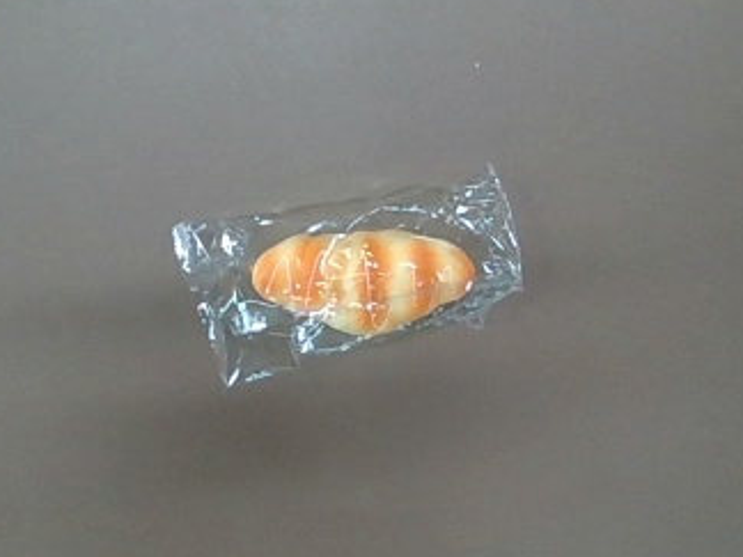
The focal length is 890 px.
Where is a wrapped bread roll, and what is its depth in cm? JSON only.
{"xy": [361, 276], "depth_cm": 51.3}
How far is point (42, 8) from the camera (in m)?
0.51
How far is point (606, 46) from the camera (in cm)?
52.4
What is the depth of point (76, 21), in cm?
51.2
